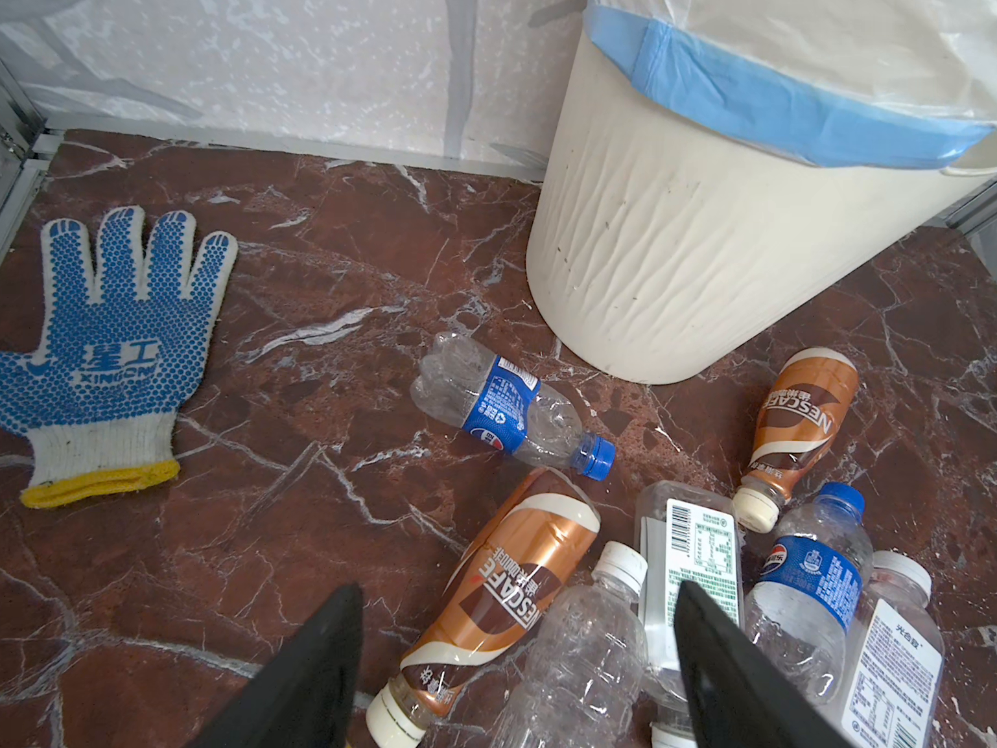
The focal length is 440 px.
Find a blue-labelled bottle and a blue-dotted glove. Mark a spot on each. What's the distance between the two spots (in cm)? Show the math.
Blue-labelled bottle: pixel (505, 404), depth ≈ 30.4 cm
Blue-dotted glove: pixel (100, 357), depth ≈ 29.8 cm
Difference across the image ≈ 27.8 cm
Depth difference = 30.4 - 29.8 = 0.6 cm
Distance = sqrt(difference across the image^2 + depth difference^2) = sqrt(27.8^2 + 0.6^2) = 27.8 cm
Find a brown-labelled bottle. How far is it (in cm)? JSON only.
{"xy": [505, 579], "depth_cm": 24.6}
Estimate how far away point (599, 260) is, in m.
0.304
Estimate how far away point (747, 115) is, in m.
0.184
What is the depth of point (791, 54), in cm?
16.3
